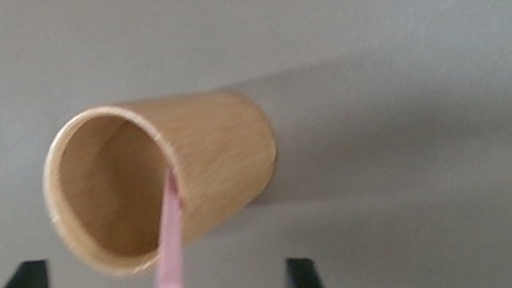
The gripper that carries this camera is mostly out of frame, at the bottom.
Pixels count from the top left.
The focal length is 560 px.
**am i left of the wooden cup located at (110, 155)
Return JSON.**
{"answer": false}

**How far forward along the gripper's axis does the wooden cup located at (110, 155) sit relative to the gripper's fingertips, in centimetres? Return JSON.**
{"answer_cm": 17.3}

